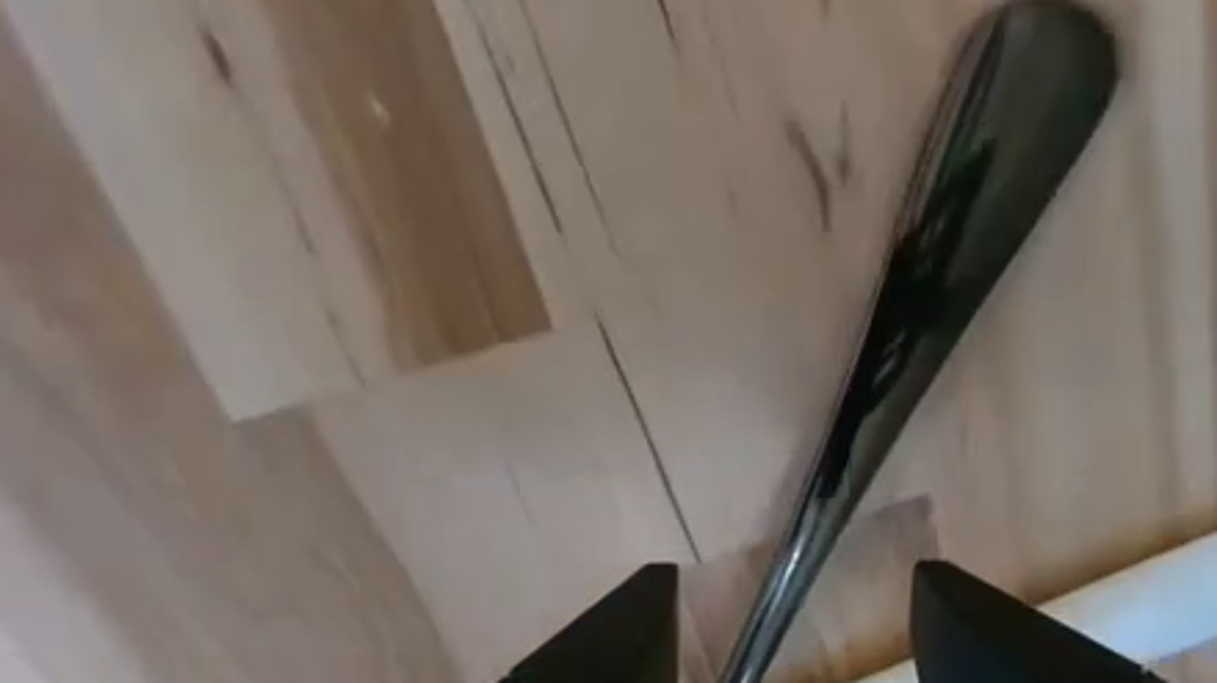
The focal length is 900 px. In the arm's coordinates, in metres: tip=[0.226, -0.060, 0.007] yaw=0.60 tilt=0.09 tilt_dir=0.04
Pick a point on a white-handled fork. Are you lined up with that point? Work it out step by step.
White-handled fork: at (1182, 595)
Spot straight below the gripper: (784, 536)
Error right in the image: about 0.062 m
Error up in the image: about -0.014 m
Image right, in the arm's axes = (cos(yaw), sin(yaw)) = (cos(0.60), sin(0.60)) = (0.825, 0.565)
Image up, in the arm's axes = (-sin(yaw), cos(yaw)) = (-0.565, 0.825)
Move = error right * image right + error up * image up = 0.062 * (0.825, 0.565) + (-0.014) * (-0.565, 0.825) = (0.059, 0.023) m
Target = tip + move = (0.226, -0.060) + (0.059, 0.023) = (0.285, -0.037) m
Length of the move = sqrt(0.059^2 + 0.023^2) = 0.063 m
Lined up (within 0.02 m)? 0.063 >= 0.02, so no
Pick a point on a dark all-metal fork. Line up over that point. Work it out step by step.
Dark all-metal fork: at (897, 360)
Spot straight below the gripper: (784, 536)
Error right in the image: about 0.014 m
Error up in the image: about 0.026 m
Image right, in the arm's axes = (cos(yaw), sin(yaw)) = (cos(0.60), sin(0.60)) = (0.825, 0.565)
Image up, in the arm's axes = (-sin(yaw), cos(yaw)) = (-0.565, 0.825)
Move = error right * image right + error up * image up = 0.014 * (0.825, 0.565) + 0.026 * (-0.565, 0.825) = (-0.003, 0.029) m
Target = tip + move = (0.226, -0.060) + (-0.003, 0.029) = (0.223, -0.031) m
Length of the move = sqrt((-0.003)^2 + 0.029^2) = 0.029 m
Lined up to begin with (within 0.02 m)? 0.029 >= 0.02, so no
